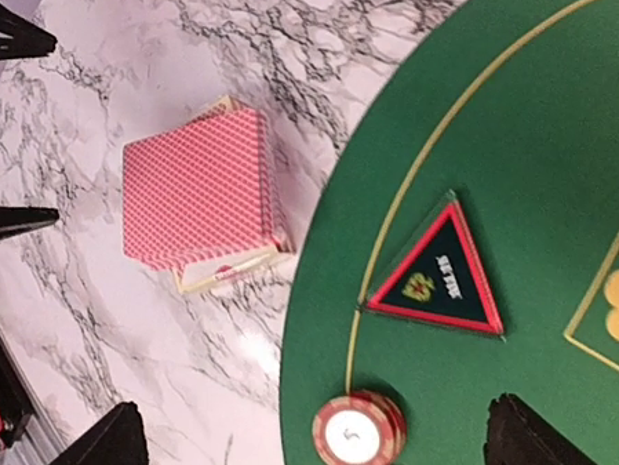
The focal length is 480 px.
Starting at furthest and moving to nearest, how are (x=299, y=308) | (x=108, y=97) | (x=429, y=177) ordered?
(x=108, y=97), (x=299, y=308), (x=429, y=177)

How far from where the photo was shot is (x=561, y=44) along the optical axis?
0.190 m

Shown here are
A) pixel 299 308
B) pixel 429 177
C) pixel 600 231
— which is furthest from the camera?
pixel 299 308

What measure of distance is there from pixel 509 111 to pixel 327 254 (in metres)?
0.111

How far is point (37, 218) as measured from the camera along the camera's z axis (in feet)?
0.624

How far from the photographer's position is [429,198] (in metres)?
0.214

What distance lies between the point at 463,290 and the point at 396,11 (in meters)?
0.145

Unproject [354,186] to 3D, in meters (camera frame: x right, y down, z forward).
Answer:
(0.022, -0.022, 0.229)

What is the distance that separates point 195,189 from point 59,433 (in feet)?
0.796

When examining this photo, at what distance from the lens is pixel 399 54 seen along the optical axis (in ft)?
0.739

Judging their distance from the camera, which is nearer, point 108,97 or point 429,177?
point 429,177

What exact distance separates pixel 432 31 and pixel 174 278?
19.9 centimetres

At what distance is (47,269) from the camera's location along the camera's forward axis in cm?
32.8

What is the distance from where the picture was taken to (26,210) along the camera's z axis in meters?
0.185

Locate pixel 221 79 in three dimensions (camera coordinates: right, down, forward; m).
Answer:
(-0.053, -0.091, 0.270)

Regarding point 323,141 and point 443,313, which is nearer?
point 443,313

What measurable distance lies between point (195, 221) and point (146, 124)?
107 millimetres

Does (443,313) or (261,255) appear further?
(261,255)

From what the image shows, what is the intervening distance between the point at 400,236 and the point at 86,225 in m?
0.220

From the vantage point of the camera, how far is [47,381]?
32.2 centimetres

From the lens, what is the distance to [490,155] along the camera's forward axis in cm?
20.3

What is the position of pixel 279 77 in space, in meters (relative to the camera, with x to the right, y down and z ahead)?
(-0.017, -0.085, 0.254)

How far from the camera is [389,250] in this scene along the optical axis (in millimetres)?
220
